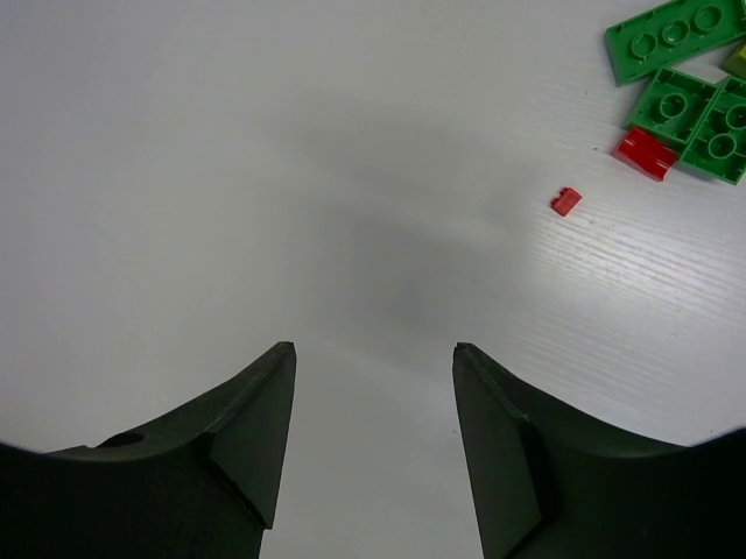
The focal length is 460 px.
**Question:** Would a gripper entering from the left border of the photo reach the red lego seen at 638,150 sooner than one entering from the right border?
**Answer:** no

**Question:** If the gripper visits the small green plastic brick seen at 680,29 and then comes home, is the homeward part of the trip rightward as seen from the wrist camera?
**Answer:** no

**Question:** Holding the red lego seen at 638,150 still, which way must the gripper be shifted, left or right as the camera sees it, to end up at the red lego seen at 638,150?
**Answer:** right

